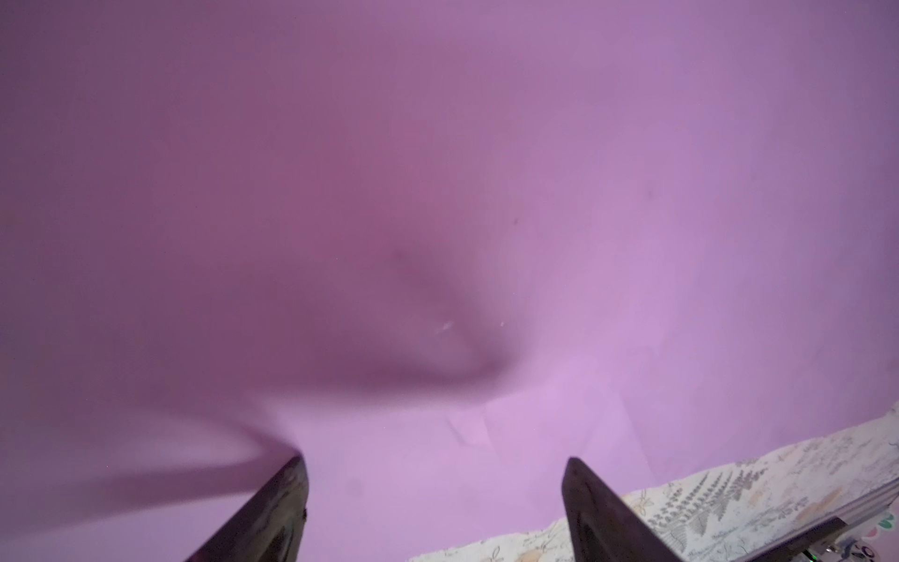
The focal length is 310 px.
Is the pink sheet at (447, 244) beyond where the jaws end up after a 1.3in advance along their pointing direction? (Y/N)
N
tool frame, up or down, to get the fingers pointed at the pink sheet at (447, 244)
up
